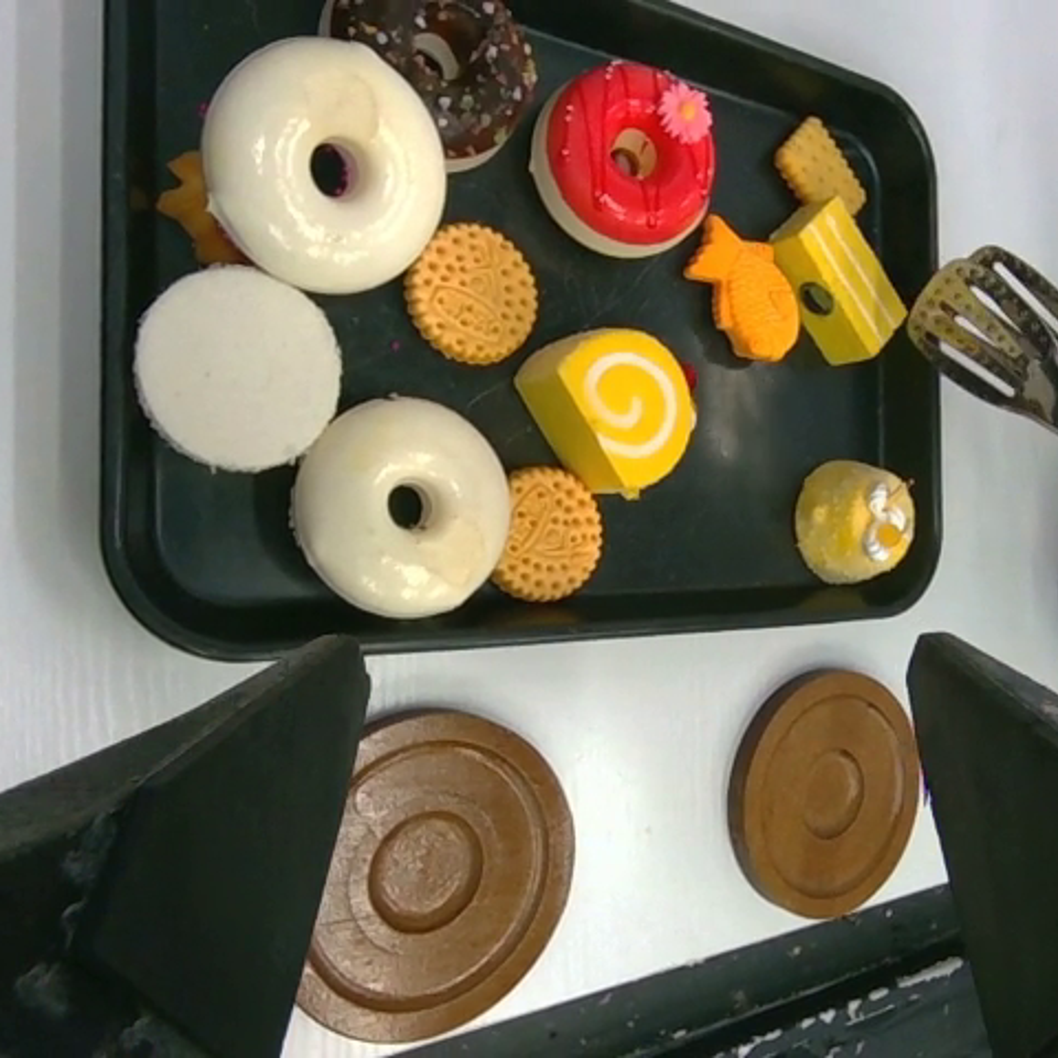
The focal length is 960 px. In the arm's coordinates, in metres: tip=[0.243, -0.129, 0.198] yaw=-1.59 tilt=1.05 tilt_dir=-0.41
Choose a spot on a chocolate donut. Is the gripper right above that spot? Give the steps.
Chocolate donut: at (455, 42)
Going straight down, the gripper lands at: (315, 615)
Gap right in the picture ≈ 0.034 m
Gap up in the picture ≈ 0.188 m
Picture right, in the arm's axes = (cos(yaw), sin(yaw)) = (cos(-1.59), sin(-1.59)) = (-0.019, -1.000)
Picture up, in the arm's axes = (-sin(yaw), cos(yaw)) = (1.000, -0.019)
Move = gap right × picture right + gap up × picture up = 0.034 × (-0.019, -1.000) + 0.188 × (1.000, -0.019) = (0.187, -0.038) m
New position = tip + move = (0.243, -0.129) + (0.187, -0.038) = (0.430, -0.167) m
Distance to move = √(0.187² + (-0.038)²) = 0.191 m
Lined up (within 0.02 m)? 0.191 ≥ 0.02, so no
